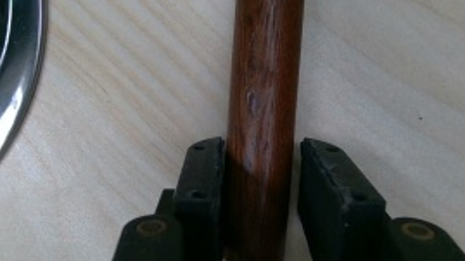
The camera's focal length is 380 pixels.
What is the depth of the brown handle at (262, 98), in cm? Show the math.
Actual span: about 1.4 cm
Edges: (231, 97), (295, 101)
Span in the image = sqrt((295 - 231)^2 + (101 - 97)^2) = 64 px
Depth = focal length * actual span / span in the image = 380 * 1.4 / 64 = 8.3 cm
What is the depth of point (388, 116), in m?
0.113
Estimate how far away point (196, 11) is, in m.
0.112
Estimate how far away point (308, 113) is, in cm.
11.3
